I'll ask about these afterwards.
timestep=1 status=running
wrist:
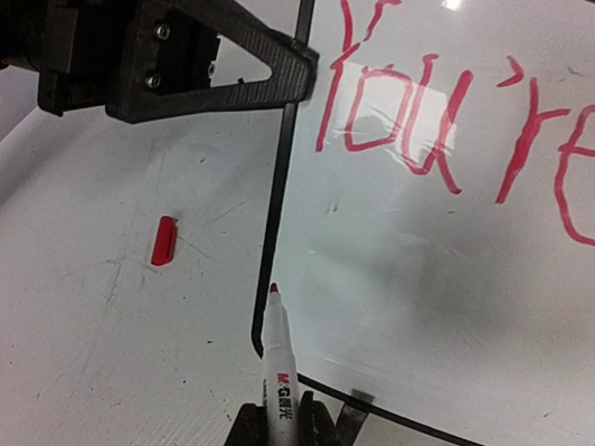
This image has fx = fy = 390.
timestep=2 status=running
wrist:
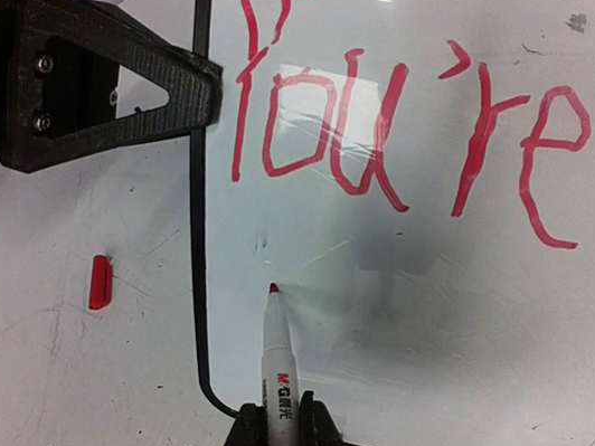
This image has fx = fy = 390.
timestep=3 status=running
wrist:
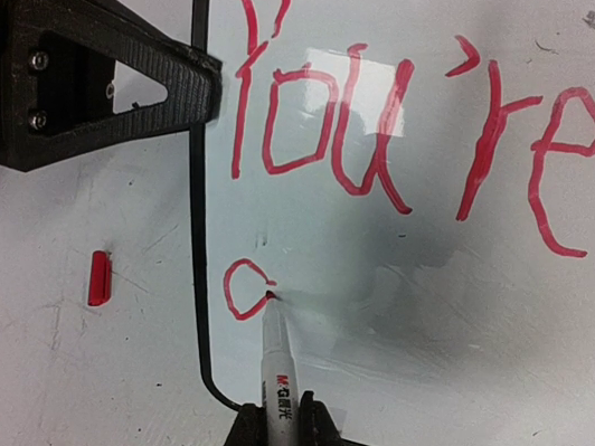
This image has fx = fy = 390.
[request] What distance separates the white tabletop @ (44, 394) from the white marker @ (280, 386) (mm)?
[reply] 233
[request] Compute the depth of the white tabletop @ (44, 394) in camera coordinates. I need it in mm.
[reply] 219
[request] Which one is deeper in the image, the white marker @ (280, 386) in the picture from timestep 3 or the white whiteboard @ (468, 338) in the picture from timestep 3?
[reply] white whiteboard
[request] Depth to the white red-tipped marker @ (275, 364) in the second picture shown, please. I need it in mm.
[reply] 102
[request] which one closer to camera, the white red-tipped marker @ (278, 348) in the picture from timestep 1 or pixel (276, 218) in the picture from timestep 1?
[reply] white red-tipped marker @ (278, 348) in the picture from timestep 1
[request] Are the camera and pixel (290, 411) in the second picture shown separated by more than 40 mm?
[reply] yes
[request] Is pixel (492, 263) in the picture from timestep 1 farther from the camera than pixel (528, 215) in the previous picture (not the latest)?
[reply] yes
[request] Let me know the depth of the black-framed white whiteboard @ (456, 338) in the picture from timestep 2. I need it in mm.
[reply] 133
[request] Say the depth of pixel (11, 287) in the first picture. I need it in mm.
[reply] 299
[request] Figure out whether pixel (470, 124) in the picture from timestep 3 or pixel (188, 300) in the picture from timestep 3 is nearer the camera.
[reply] pixel (470, 124) in the picture from timestep 3
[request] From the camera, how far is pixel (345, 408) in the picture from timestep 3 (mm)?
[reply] 161
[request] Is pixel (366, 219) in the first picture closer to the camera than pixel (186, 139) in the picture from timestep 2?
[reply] yes
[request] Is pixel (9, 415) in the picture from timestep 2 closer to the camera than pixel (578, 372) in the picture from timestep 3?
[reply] no
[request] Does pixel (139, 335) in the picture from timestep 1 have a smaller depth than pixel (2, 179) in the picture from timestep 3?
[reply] yes
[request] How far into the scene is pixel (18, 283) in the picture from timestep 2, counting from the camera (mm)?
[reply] 272
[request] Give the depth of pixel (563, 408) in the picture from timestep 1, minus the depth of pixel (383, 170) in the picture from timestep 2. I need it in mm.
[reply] 24
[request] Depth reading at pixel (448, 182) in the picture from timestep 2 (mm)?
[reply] 113
